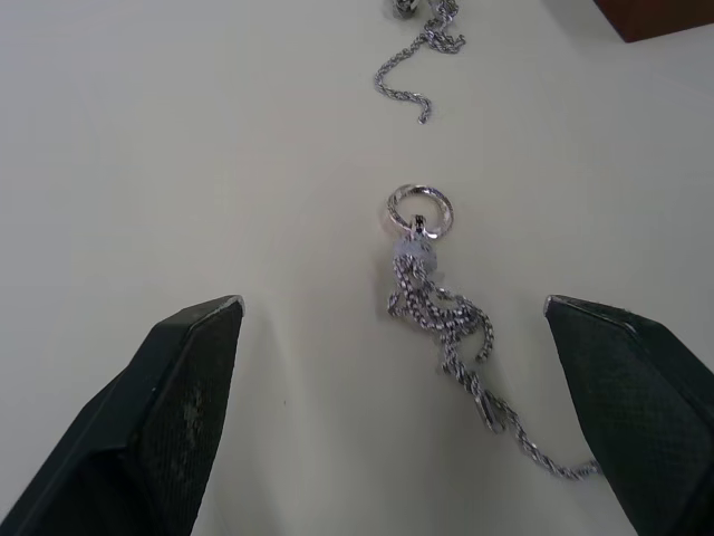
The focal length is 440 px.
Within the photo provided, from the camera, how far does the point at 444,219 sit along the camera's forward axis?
135mm

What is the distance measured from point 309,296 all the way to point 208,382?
5.1 centimetres

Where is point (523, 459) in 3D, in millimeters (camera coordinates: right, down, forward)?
(41, 47, 108)

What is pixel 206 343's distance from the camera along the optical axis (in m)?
0.08

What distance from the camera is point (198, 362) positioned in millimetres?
73

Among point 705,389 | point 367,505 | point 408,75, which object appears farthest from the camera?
point 408,75

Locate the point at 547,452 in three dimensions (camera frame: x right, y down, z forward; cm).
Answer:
(4.7, 4.6, 10.8)

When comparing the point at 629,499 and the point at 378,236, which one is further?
the point at 378,236

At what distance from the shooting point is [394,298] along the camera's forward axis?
0.12 m

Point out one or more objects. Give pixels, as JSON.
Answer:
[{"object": "ring", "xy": [449, 212]}]

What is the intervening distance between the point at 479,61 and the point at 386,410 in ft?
0.44

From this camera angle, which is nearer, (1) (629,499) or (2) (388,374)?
(1) (629,499)

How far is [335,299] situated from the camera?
125 millimetres

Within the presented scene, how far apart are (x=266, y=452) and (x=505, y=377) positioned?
65 millimetres

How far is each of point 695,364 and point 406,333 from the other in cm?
6.8

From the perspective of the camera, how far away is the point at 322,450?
10.9 cm

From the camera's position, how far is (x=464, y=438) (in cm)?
11.0

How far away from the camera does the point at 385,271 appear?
0.421ft
